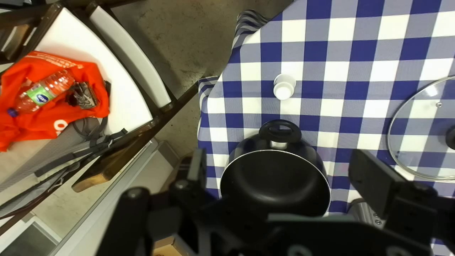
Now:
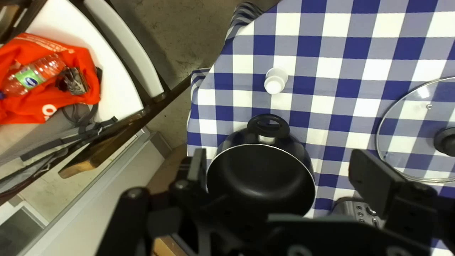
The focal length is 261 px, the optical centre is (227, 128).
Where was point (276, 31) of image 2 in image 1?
[282, 38]
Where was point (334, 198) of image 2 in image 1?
[348, 200]
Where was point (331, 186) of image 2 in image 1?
[345, 188]
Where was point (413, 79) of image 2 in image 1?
[421, 78]
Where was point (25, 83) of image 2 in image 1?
[36, 100]
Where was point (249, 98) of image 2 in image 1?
[258, 104]
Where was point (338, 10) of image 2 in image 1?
[343, 15]
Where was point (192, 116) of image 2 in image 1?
[202, 125]
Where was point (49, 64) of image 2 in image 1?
[59, 80]
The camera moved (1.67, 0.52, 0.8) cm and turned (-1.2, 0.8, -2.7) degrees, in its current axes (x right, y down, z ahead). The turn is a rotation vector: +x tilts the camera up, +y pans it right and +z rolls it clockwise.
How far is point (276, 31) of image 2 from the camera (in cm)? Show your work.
In image 1: (282, 38)
Lens distortion: small
With the camera's turn undone = (282, 38) rotated by (1.2, -0.8, 2.7) degrees = (283, 35)
Disparity in x = 283 - 276 = 7 px, too small to triangulate
Depth ≈ 52.3 cm
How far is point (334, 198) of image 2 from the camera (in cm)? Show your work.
In image 1: (348, 200)
Lens distortion: small
With the camera's turn undone = (348, 200) rotated by (1.2, -0.8, 2.7) degrees = (340, 199)
Disparity in x = 340 - 334 = 6 px, too small to triangulate
Depth ≈ 68.4 cm
